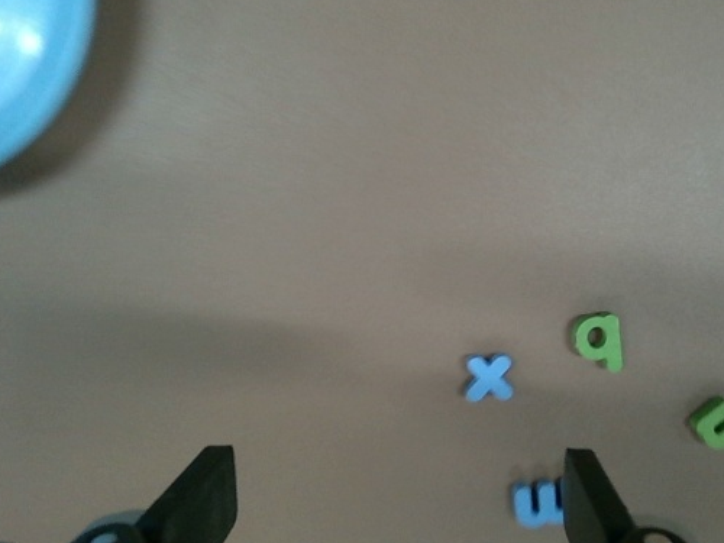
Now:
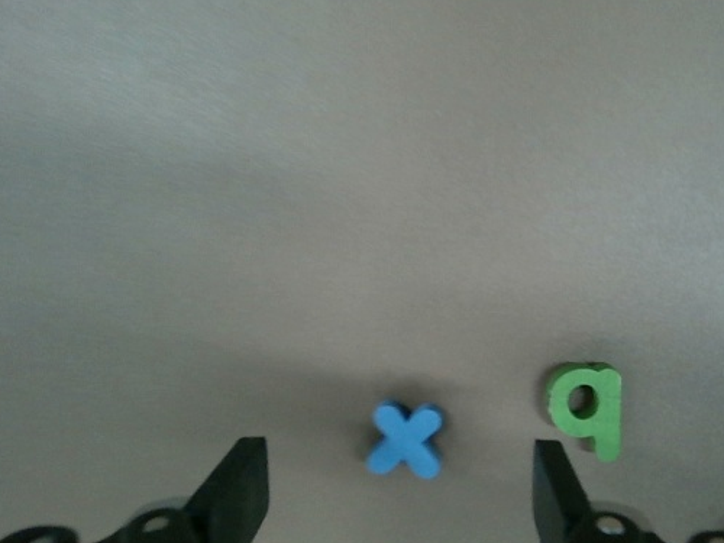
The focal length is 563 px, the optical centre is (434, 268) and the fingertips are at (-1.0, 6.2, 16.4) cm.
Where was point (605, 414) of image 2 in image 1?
[611, 343]
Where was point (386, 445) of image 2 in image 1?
[477, 383]
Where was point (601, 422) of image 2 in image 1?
[609, 348]
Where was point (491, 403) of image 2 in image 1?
[538, 345]
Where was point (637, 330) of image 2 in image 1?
[624, 287]
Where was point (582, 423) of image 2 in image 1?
[598, 351]
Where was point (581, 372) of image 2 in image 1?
[593, 320]
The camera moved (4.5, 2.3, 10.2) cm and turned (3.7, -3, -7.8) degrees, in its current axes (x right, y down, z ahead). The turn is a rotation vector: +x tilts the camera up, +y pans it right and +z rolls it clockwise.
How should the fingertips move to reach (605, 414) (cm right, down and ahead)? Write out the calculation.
Match in image 1: (611, 343)
Lens distortion: small
With the camera's turn undone = (611, 343) rotated by (-3.7, 3, 7.8) degrees = (632, 408)
Shift in x = 632 - 605 = 27 px
Pixels from centre = 632 - 434 = 198 px
Depth = (focal length * move right - pixels from centre * move ahead) / shift = (563 * 4.5 - 198 * 10.2) / 27 = (2533.5 - 2019.6) / 27 = 513.9 / 27 = 19.0 cm
Right of the camera = (x - centre x) * depth / focal length = (605 - 434) * 19.0 / 563 = 5.8 cm
Down from the camera = (y - centre y) * depth / focal length = (414 - 268) * 19.0 / 563 = 4.9 cm
From the fingertips = (right, down, depth) - fingertips = (5.8, 4.9, 19.0) - (-1.0, 6.2, 16.4) = (6.8, -1.3, 2.6) cm
Would closing now pinch that exact spot? no
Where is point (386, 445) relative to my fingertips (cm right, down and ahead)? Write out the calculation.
Match in image 1: (477, 383)
Lens distortion: small
With the camera's turn undone = (477, 383) rotated by (-3.7, 3, 7.8) degrees = (489, 429)
Shift in x = 489 - 386 = 103 px
Pixels from centre = 489 - 434 = 55 px
Depth = (focal length * move right - pixels from centre * move ahead) / shift = (563 * 4.5 - 55 * 10.2) / 103 = (2533.5 - 561) / 103 = 1972.5 / 103 = 19.2 cm
Right of the camera = (x - centre x) * depth / focal length = (386 - 434) * 19.2 / 563 = -1.6 cm
Down from the camera = (y - centre y) * depth / focal length = (445 - 268) * 19.2 / 563 = 6.0 cm
From the fingertips = (right, down, depth) - fingertips = (-1.6, 6.0, 19.2) - (-1.0, 6.2, 16.4) = (-0.6, -0.2, 2.8) cm
Would closing now pinch that exact spot? no
